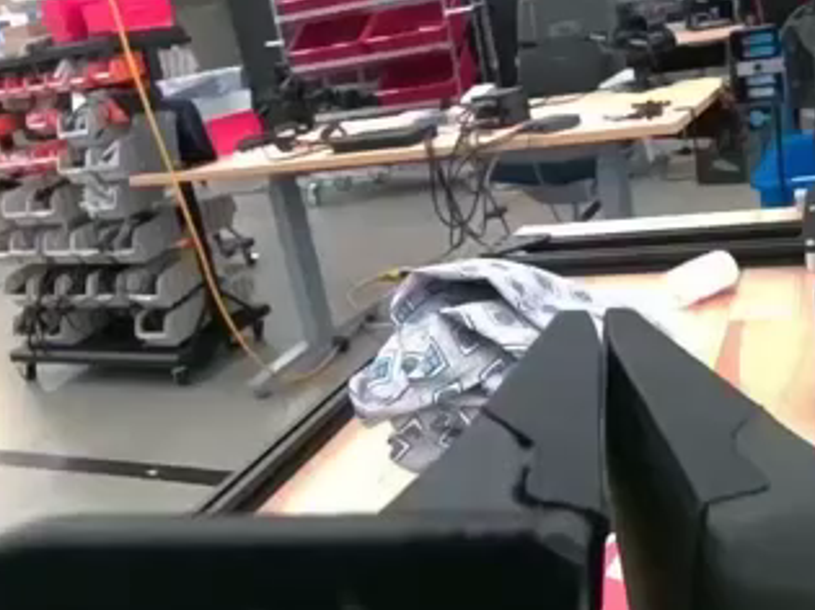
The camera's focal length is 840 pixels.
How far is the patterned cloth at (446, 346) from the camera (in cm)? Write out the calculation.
Real size ~ 12.8 cm
Opposite edges: (363, 419), (534, 269)
Size in pixels = sqrt((534 - 363)**2 + (419 - 269)**2) = 227 px
Distance from the camera = focal length * real size / size in pixels = 840 * 12.8 / 227 = 47.4 cm
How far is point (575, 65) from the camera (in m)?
2.955
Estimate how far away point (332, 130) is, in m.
2.702
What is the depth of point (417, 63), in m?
4.725
